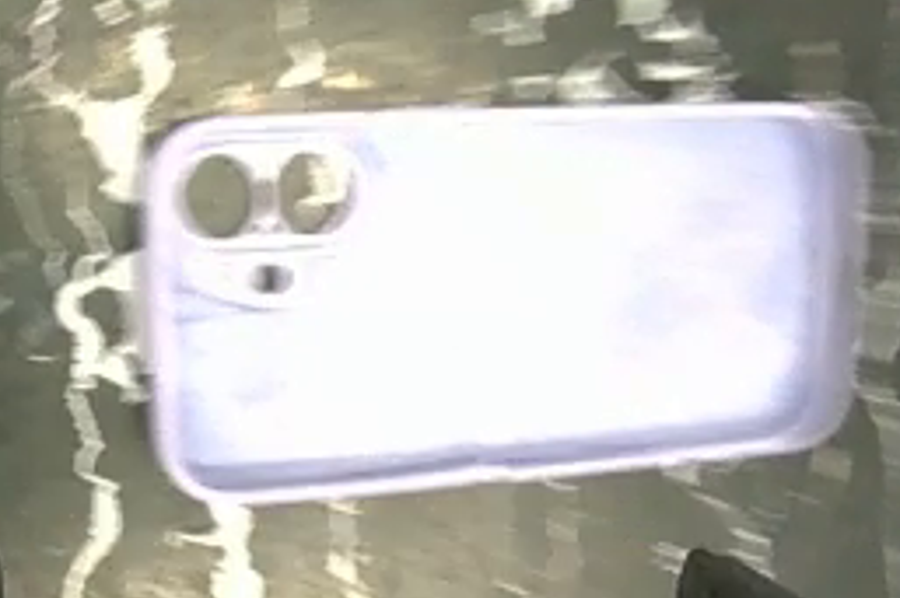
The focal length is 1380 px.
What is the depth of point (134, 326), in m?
0.27
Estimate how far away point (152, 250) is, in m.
0.27
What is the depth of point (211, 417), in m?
0.28
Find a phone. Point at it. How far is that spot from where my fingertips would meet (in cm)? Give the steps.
Where the fingertips would meet: pixel (335, 581), depth ≈ 14.9 cm
Phone: pixel (453, 295), depth ≈ 28.4 cm
Ahead = object depth − fingertip depth = 28.4 − 14.9 = 13.5 cm
Right of the fingertips ≈ 2.3 cm
Down from the fingertips ≈ -4.3 cm
Distance = √(ahead² + right² + down²) = √(13.5² + 2.3² + (-4.3)²) = 14.4 cm
